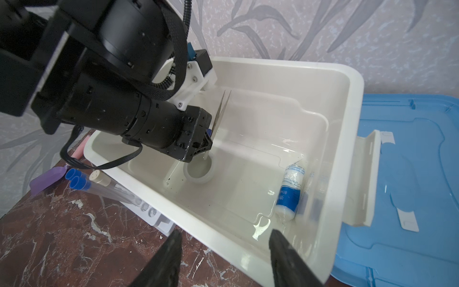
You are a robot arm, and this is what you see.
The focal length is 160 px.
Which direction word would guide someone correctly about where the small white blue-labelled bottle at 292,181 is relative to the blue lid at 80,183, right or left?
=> Right
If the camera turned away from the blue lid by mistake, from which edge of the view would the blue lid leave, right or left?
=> Left
